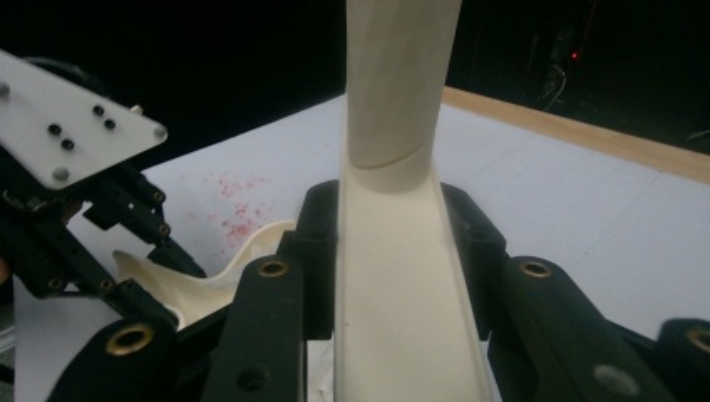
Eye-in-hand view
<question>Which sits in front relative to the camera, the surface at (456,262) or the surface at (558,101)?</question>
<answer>the surface at (456,262)</answer>
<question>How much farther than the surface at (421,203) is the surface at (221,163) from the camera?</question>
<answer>32.4 cm</answer>
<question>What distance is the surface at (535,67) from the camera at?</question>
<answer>159.3 cm</answer>
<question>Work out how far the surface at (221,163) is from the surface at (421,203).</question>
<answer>36.9 cm</answer>
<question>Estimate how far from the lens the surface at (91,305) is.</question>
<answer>26.5 cm</answer>
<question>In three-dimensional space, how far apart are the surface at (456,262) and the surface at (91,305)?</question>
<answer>29.1 cm</answer>
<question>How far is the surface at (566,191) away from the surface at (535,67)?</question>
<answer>152.0 cm</answer>
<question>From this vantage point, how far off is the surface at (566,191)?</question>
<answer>32.4 cm</answer>
